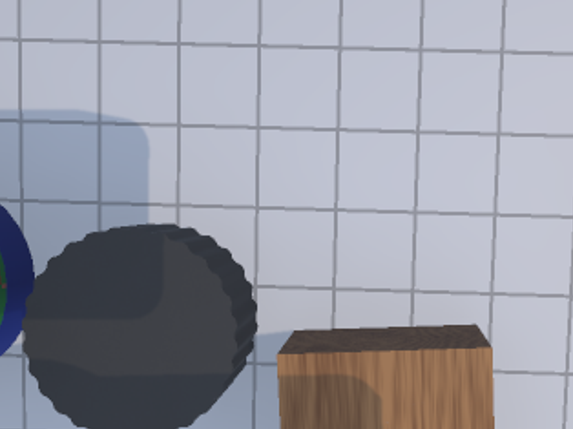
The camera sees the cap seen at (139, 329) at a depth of 17.8 centimeters.
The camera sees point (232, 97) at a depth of 20.1 centimeters.
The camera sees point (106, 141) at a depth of 20.6 centimeters.
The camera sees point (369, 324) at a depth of 19.7 centimeters.
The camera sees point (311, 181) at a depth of 19.8 centimeters.
